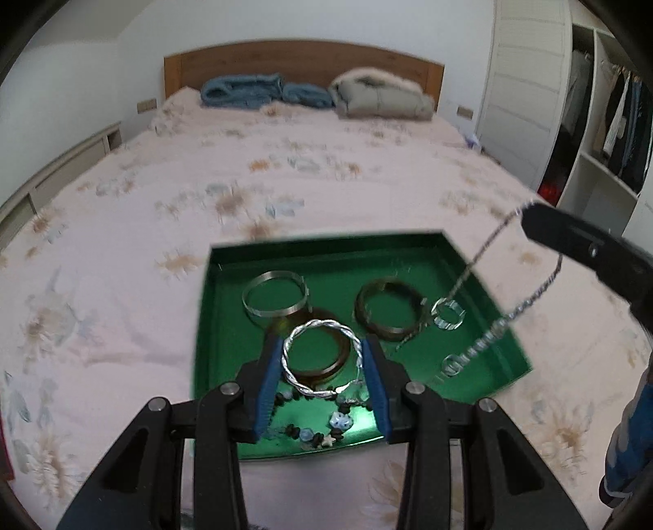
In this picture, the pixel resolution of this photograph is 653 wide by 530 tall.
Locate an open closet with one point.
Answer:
(611, 122)

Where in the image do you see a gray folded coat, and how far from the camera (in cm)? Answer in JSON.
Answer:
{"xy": [380, 98], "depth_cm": 95.2}

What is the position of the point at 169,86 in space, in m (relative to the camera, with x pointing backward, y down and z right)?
(-1.026, -1.203, -0.986)

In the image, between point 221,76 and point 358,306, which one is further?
point 221,76

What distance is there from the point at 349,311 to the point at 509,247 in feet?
1.137

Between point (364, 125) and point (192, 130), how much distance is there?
74.9 cm

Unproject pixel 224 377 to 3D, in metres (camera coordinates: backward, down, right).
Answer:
(-0.192, 0.088, -0.086)

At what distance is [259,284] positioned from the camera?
0.269m

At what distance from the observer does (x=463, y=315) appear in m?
0.252

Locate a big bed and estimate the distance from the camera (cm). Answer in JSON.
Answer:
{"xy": [163, 228], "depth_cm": 34.0}

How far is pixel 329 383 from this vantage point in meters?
0.193

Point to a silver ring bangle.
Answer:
(274, 298)

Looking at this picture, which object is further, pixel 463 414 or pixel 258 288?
pixel 258 288

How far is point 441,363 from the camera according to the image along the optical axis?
0.694 feet

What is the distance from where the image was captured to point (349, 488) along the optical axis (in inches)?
5.18

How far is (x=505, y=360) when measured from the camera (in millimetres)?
206

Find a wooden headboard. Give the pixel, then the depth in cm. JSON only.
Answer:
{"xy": [301, 61], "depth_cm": 109.9}

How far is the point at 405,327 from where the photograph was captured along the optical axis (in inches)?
9.20

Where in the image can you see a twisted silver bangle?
(318, 325)

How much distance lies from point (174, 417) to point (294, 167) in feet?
1.762

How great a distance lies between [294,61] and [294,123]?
2.270 feet

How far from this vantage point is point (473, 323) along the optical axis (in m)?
0.246

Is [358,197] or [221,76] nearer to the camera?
[358,197]
